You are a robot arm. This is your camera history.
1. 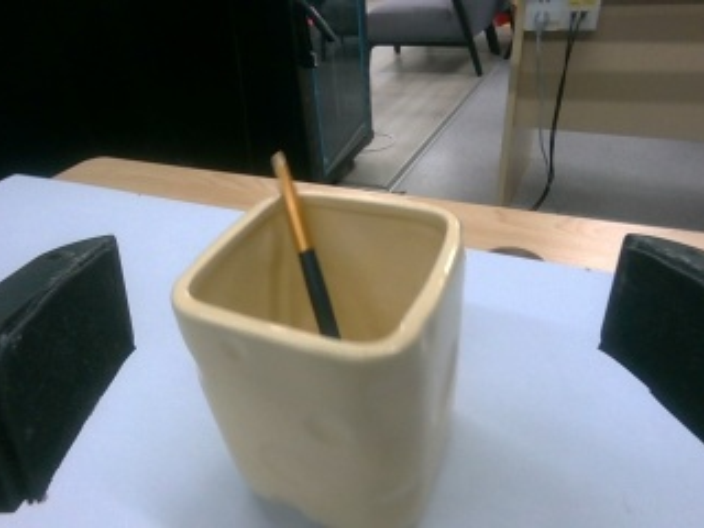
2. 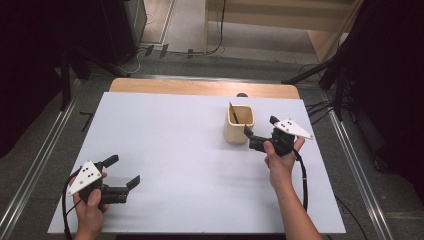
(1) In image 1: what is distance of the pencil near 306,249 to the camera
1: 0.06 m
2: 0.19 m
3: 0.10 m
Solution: 2: 0.19 m
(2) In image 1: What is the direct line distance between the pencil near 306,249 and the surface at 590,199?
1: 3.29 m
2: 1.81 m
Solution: 2: 1.81 m
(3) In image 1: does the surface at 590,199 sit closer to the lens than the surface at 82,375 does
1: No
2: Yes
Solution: 1: No
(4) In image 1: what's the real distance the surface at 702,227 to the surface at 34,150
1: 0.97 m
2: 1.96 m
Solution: 2: 1.96 m
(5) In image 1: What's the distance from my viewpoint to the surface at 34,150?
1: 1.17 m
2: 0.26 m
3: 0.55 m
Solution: 1: 1.17 m
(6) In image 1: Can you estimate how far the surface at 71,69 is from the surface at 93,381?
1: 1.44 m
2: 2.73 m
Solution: 1: 1.44 m
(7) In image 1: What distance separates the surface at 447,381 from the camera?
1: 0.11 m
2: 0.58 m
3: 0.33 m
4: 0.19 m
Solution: 4: 0.19 m
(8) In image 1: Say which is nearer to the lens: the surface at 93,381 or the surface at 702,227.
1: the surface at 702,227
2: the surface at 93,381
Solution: 2: the surface at 93,381
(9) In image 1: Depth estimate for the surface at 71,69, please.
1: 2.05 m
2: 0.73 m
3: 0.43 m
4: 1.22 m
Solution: 4: 1.22 m
